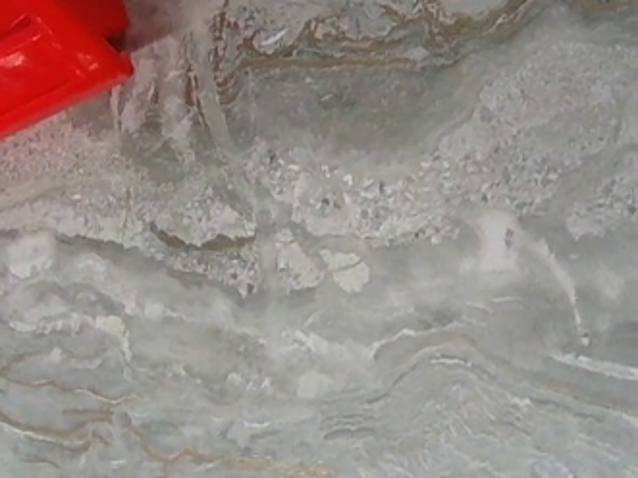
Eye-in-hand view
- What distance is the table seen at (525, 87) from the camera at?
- Approximately 0.206 m
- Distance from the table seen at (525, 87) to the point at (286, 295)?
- Approximately 0.097 m
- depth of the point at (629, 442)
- Approximately 0.206 m
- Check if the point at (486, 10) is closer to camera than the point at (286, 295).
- Yes
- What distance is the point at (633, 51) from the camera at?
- Approximately 0.194 m
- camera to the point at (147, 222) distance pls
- Approximately 0.260 m
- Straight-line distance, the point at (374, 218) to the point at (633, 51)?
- Approximately 0.086 m
